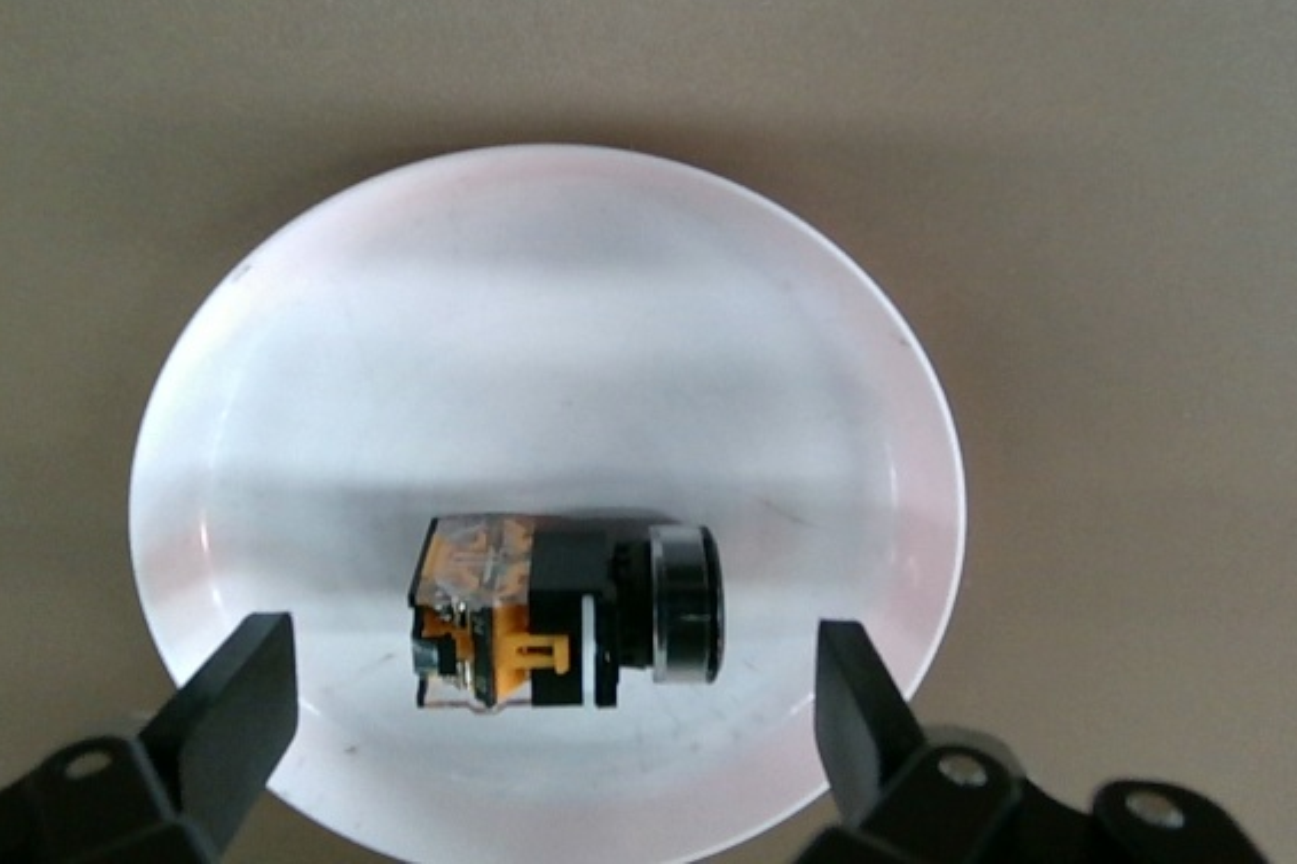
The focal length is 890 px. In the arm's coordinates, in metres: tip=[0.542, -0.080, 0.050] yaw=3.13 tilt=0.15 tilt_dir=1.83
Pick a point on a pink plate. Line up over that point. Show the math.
Pink plate: at (548, 315)
Spot straight below the gripper: (565, 570)
Error right in the picture ~ -0.003 m
Error up in the picture ~ 0.050 m
Picture right, in the arm's axes = (cos(yaw), sin(yaw)) = (cos(3.13), sin(3.13)) = (-1.000, 0.012)
Picture up, in the arm's axes = (-sin(yaw), cos(yaw)) = (-0.012, -1.000)
Move = error right * picture right + error up * picture up = -0.003 * (-1.000, 0.012) + 0.050 * (-0.012, -1.000) = (0.002, -0.050) m
Goal = tip + move = (0.542, -0.080) + (0.002, -0.050) = (0.544, -0.130) m
Length of the move = sqrt(0.002**2 + (-0.050)**2) = 0.050 m
Lined up before the move (within 0.02 m)? 0.050 >= 0.02, so no
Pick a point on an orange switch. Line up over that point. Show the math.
Orange switch: at (562, 615)
Spot straight below the gripper: (565, 570)
Error right in the picture ~ -0.001 m
Error up in the picture ~ -0.007 m
Picture right, in the arm's axes = (cos(yaw), sin(yaw)) = (cos(3.13), sin(3.13)) = (-1.000, 0.012)
Picture up, in the arm's axes = (-sin(yaw), cos(yaw)) = (-0.012, -1.000)
Move = error right * picture right + error up * picture up = -0.001 * (-1.000, 0.012) + (-0.007) * (-0.012, -1.000) = (0.001, 0.007) m
Goal = tip + move = (0.542, -0.080) + (0.001, 0.007) = (0.543, -0.073) m
Length of the move = sqrt(0.001**2 + 0.007**2) = 0.007 m
Lined up before the move (within 0.02 m)? 0.007 < 0.02, so yes
